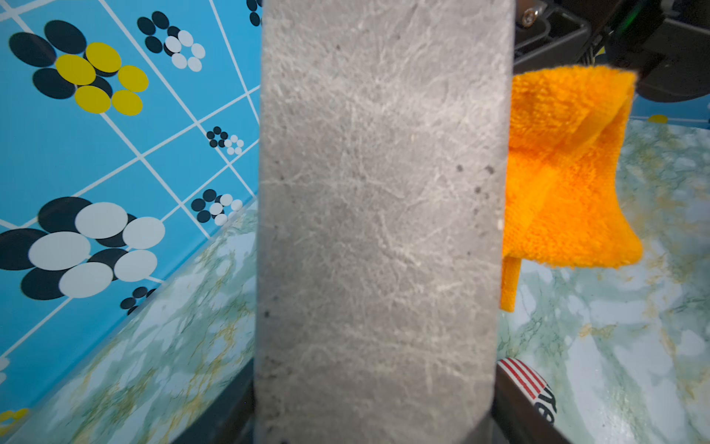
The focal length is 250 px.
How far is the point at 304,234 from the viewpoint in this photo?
6.2 centimetres

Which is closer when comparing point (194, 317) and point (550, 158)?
point (550, 158)

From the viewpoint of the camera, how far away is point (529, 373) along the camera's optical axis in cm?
26.2

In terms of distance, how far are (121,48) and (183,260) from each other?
344mm

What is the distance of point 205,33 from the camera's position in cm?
42.6

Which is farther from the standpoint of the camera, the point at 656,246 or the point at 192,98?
the point at 192,98

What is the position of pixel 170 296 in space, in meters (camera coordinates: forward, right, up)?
(0.431, -0.340, -0.142)

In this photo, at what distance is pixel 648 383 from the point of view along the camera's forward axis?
246mm

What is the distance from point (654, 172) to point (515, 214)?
49.3 cm

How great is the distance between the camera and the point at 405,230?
0.197ft

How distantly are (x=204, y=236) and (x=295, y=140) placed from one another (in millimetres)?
574

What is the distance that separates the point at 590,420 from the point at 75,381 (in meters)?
0.677

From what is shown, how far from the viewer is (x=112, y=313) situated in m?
0.435

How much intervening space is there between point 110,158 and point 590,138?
558 millimetres

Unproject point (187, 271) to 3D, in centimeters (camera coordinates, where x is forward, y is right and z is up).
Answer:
(46.0, -33.2, -10.7)

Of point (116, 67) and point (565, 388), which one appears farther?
point (116, 67)

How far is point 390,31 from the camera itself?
5.9 centimetres

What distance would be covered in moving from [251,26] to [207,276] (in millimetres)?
448

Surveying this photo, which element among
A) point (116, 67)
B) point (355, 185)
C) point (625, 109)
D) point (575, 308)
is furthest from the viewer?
point (116, 67)

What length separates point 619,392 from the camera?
24.7 centimetres

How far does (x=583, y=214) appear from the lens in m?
0.092

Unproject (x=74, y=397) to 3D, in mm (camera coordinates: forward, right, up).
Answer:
(364, -427, -257)

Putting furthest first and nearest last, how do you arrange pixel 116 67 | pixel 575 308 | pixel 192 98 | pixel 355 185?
pixel 192 98
pixel 116 67
pixel 575 308
pixel 355 185
